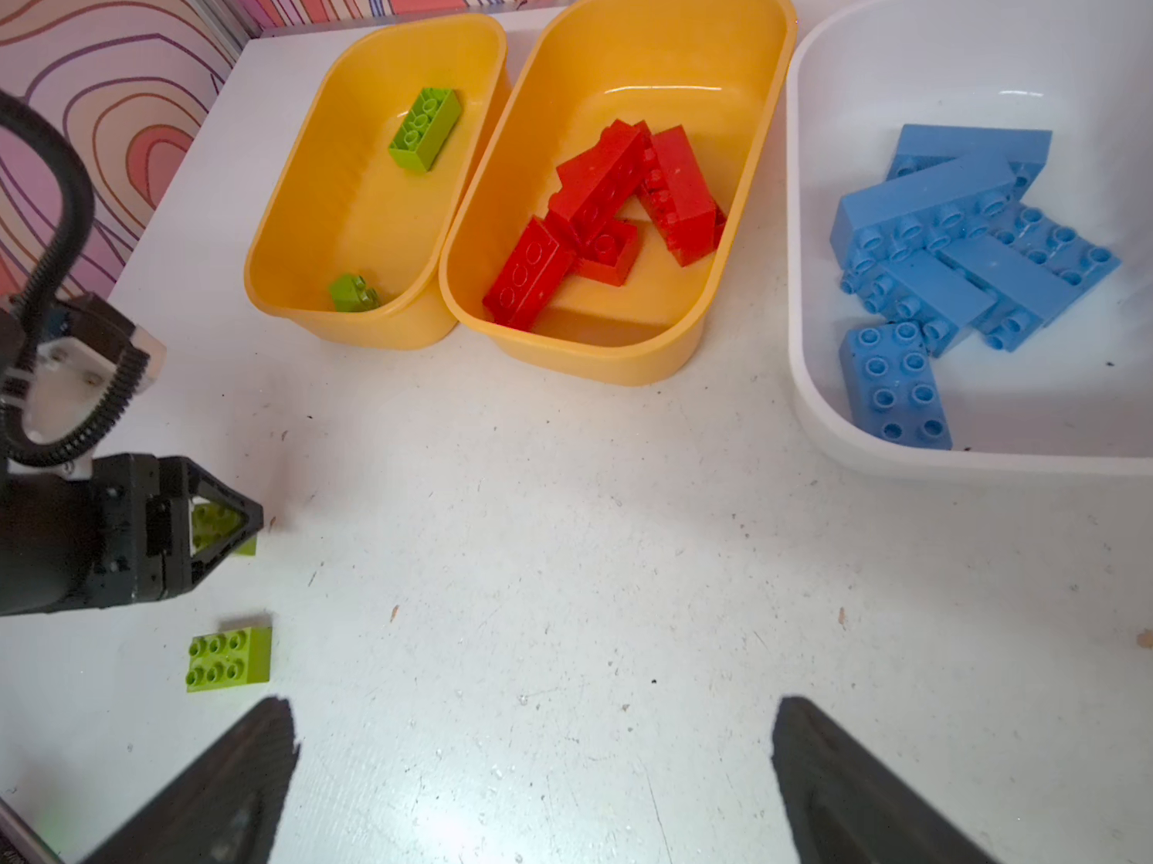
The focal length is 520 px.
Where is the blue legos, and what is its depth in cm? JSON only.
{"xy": [954, 234], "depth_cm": 24.8}
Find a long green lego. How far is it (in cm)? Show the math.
Location: (425, 128)
Endpoints: (403, 168), (448, 88)
Apparent size = sqrt((448 - 403)^2 + (168 - 88)^2) = 92 px
Physical size: about 7.7 cm
Distance = focal length * physical size / apparent size = 520 * 7.7 / 92 = 43.5 cm
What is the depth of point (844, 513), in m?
0.26
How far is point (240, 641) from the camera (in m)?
0.33
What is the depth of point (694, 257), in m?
0.32
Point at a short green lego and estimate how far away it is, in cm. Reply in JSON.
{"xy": [354, 292], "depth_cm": 37.4}
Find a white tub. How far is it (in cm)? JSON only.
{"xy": [1018, 49], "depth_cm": 28.1}
